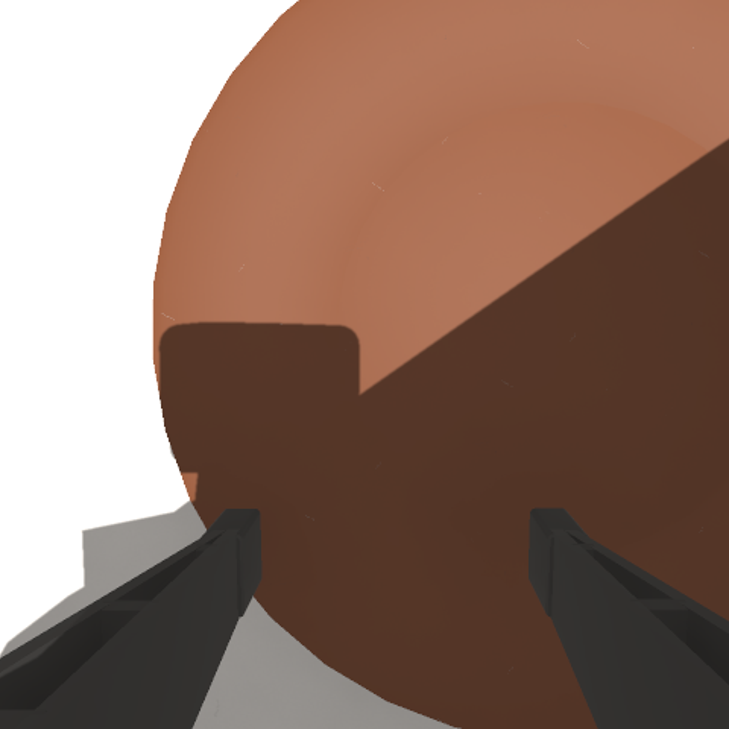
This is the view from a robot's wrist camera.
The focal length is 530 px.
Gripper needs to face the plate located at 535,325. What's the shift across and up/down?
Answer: 0.040 metres to the right and 0.054 metres up
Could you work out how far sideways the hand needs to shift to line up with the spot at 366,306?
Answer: 0.008 metres to the left
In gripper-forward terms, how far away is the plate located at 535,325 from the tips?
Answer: 0.025 metres
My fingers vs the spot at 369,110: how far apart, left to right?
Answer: 0.007 metres to the left
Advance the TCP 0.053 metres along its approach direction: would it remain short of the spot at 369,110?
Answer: No
